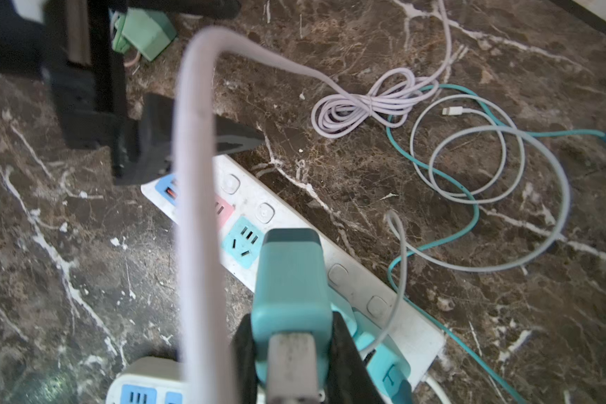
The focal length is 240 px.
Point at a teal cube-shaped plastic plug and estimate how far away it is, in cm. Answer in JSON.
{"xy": [291, 300], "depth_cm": 7.5}
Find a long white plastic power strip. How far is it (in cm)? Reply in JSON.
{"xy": [256, 203], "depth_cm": 22.0}
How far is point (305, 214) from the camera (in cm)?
24.6
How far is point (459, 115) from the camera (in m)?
0.25
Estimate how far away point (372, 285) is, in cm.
20.7
